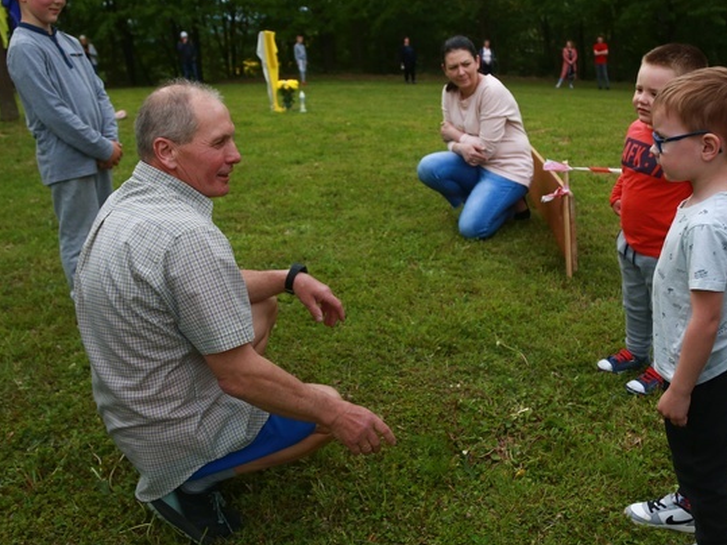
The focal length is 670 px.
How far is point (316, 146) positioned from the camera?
9.43 m

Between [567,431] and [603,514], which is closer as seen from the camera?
[603,514]

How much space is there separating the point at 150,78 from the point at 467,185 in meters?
34.8

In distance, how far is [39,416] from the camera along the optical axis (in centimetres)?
336

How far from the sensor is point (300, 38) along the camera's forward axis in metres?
23.3

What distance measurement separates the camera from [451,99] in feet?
18.5

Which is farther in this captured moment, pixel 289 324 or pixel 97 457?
pixel 289 324

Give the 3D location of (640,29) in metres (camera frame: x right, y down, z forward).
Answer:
(12.76, -11.23, 30.21)

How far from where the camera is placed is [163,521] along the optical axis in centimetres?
261

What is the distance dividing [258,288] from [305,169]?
5450mm

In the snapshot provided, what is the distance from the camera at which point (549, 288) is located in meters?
4.37

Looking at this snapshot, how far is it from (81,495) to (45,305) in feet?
7.05

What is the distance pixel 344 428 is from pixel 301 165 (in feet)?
21.1

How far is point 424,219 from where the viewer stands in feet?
19.7

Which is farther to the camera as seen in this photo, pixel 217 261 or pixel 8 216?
pixel 8 216

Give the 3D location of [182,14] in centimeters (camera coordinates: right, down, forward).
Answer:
(-767, -1098, 2824)

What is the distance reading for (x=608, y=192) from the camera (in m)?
6.59

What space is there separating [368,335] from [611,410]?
141 centimetres

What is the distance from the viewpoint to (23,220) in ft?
21.3

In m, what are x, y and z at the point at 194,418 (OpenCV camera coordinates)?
(-0.57, 0.49, 2.28)

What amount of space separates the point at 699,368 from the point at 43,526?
2423 mm

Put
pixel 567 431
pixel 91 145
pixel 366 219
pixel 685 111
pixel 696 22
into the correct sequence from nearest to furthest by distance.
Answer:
pixel 685 111, pixel 567 431, pixel 91 145, pixel 366 219, pixel 696 22

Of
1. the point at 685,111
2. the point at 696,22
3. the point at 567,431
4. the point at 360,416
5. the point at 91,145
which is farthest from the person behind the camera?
the point at 696,22
